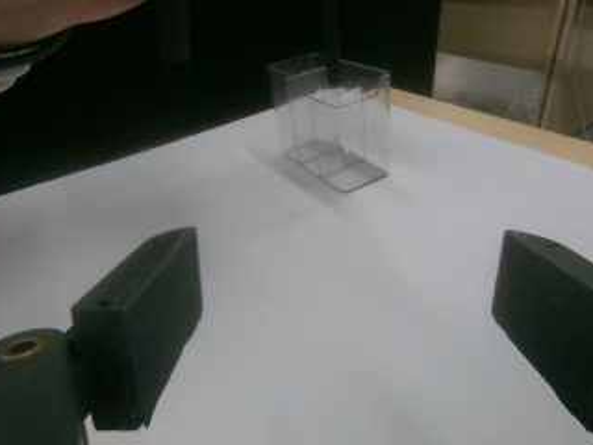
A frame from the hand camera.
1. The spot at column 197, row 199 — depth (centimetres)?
Around 41.2 centimetres.
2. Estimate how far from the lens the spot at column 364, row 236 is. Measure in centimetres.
33.0 centimetres from the camera.
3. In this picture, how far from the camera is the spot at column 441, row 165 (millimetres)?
I'd say 405 millimetres.
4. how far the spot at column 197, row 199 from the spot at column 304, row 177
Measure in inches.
4.4 inches
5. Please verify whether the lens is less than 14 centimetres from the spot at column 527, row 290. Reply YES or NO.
YES
